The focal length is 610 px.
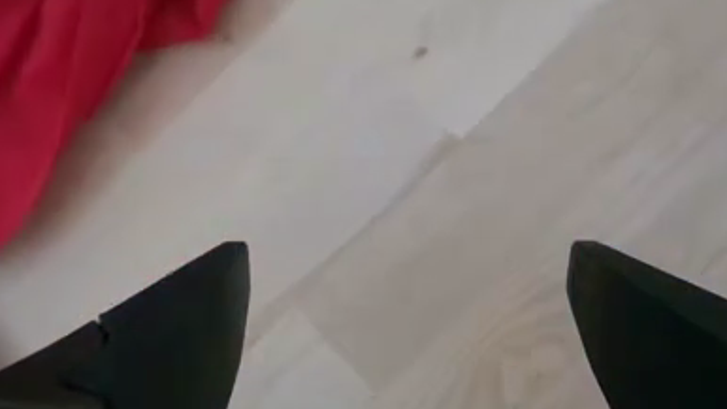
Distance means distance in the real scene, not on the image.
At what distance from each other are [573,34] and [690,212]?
80mm

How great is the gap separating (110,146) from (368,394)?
15.2cm

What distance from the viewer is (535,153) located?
237 millimetres

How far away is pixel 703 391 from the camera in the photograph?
0.242ft

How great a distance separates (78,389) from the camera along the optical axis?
0.06 meters

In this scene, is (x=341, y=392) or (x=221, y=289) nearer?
(x=221, y=289)

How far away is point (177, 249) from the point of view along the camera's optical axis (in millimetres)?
256

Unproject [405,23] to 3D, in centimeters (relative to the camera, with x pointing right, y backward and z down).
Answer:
(1.7, -24.8, -7.5)

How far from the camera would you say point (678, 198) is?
0.23m

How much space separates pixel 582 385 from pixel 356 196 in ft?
0.36

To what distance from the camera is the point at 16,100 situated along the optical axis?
0.25 m

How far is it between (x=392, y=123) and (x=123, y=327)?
184mm

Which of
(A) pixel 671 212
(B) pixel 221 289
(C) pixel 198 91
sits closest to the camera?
(B) pixel 221 289

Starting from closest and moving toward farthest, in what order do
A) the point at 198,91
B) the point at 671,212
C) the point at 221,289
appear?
1. the point at 221,289
2. the point at 671,212
3. the point at 198,91

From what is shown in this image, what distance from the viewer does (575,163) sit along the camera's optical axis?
0.23m

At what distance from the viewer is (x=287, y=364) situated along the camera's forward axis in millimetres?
245

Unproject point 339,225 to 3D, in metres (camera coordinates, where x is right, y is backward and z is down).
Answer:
(-0.010, -0.246, 0.008)

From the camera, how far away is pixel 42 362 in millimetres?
64

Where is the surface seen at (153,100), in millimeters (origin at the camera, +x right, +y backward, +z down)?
(-92, -263, -45)

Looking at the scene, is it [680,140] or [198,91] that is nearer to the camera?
[680,140]

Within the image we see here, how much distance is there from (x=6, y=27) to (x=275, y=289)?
155 mm

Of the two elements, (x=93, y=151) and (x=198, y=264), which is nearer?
(x=198, y=264)

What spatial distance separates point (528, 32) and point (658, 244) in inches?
3.73
